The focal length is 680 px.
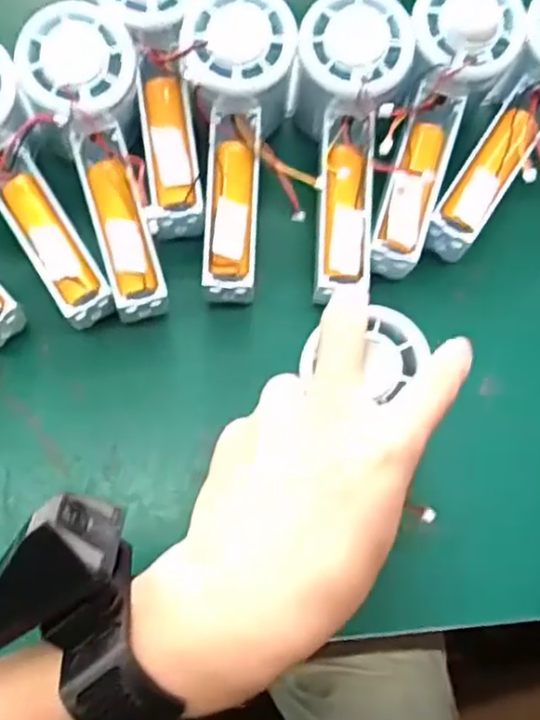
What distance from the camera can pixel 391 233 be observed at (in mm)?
365

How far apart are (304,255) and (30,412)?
0.556 feet

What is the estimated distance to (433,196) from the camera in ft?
1.220

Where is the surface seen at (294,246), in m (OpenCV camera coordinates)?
(0.013, -0.061, 0.381)

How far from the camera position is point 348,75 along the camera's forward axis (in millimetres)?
362

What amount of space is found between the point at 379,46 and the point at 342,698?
39.1 centimetres

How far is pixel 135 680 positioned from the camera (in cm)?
21.0

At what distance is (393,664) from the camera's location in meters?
0.451

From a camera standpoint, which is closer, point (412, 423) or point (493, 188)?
point (412, 423)

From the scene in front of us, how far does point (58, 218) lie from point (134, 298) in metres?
0.057

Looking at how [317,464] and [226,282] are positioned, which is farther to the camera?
[226,282]

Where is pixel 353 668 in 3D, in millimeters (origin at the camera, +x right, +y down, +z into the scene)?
(58, 212, 448)

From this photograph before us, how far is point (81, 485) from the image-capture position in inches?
13.47

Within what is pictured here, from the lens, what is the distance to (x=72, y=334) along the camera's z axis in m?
0.372

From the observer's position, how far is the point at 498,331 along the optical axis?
1.270ft

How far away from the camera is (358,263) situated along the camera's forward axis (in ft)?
1.177

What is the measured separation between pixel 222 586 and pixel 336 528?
4.6cm

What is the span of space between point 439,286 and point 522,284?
0.147ft

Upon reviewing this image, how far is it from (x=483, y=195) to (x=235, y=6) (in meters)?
0.159

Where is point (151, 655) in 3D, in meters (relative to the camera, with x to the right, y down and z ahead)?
(-0.040, 0.100, 0.219)

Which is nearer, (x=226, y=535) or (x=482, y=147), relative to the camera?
(x=226, y=535)
